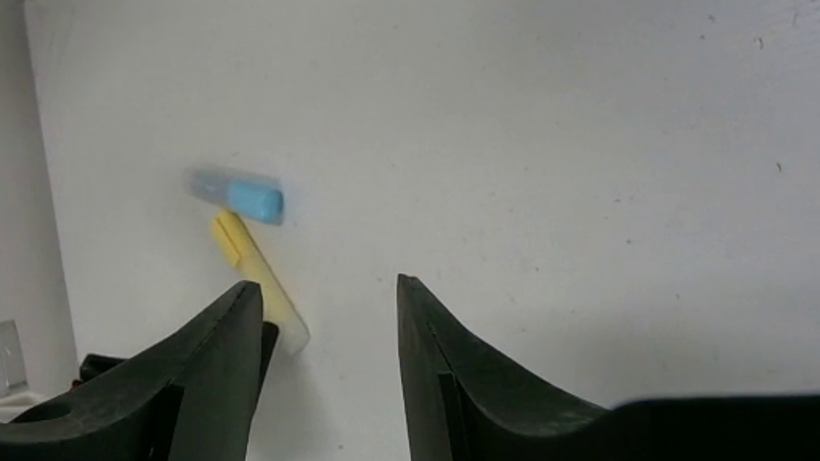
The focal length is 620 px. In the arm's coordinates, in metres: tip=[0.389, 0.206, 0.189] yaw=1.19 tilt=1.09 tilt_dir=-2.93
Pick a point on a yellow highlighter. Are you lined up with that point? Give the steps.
Yellow highlighter: at (230, 233)
Going straight down, the gripper lands at: (620, 241)
Error right in the image ≈ -0.269 m
Error up in the image ≈ -0.009 m
Image right, in the arm's axes = (cos(yaw), sin(yaw)) = (cos(1.19), sin(1.19)) = (0.372, 0.928)
Image up, in the arm's axes = (-sin(yaw), cos(yaw)) = (-0.928, 0.372)
Move = error right * image right + error up * image up = -0.269 * (0.372, 0.928) + (-0.009) * (-0.928, 0.372) = (-0.092, -0.253) m
Goal = tip + move = (0.389, 0.206) + (-0.092, -0.253) = (0.297, -0.047) m
Length of the move = sqrt((-0.092)^2 + (-0.253)^2) = 0.269 m
Lined up (within 0.02 m)? 0.269 >= 0.02, so no
